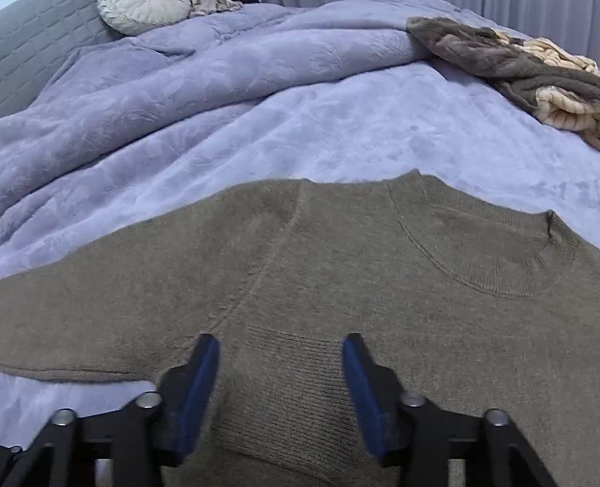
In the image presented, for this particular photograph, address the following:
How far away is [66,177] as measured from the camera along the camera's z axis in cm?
32.4

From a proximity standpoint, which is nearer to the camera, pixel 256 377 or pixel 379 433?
pixel 379 433

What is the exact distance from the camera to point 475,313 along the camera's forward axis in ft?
0.58

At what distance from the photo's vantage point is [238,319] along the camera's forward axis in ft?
0.62

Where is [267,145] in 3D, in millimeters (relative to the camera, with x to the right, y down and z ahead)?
(-33, -103, 306)

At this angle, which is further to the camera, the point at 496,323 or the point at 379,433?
the point at 496,323

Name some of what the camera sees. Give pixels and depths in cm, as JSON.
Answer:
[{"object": "lavender bedspread", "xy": [336, 117], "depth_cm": 33.1}, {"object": "bunched lavender blanket", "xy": [115, 92], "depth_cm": 35.3}]

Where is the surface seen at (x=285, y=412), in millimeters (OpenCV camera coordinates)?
(-7, 93, 149)

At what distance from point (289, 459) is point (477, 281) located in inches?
6.74

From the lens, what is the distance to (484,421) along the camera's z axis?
0.06m

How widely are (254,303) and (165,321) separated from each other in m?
0.06

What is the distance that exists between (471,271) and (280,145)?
21.7 centimetres

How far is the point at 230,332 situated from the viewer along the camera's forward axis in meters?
0.18

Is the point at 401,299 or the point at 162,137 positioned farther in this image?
the point at 162,137

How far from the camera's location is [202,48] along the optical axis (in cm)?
72.1

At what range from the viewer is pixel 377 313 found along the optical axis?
18.6 centimetres

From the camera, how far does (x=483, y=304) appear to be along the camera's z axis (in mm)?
181

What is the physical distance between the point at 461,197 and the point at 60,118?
26.11 inches
